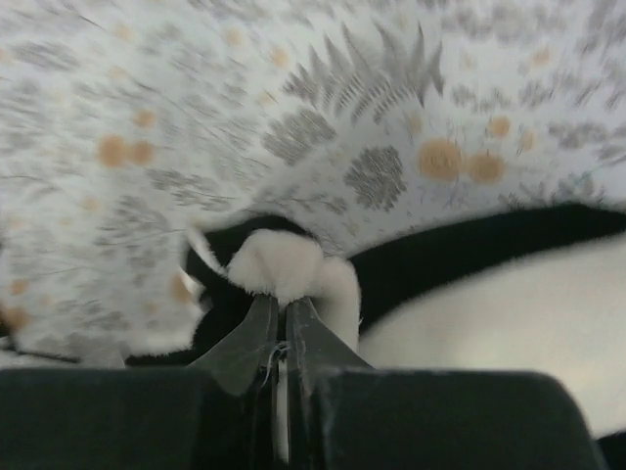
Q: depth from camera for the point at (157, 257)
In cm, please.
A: It's about 46 cm away.
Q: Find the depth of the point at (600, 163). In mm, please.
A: The camera is 378 mm from the point at (600, 163).
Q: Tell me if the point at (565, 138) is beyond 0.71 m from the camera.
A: no
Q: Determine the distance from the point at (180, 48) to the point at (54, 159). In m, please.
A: It's about 0.20 m.
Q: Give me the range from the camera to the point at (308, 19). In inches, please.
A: Maybe 17 in.
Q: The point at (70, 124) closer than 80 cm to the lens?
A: yes
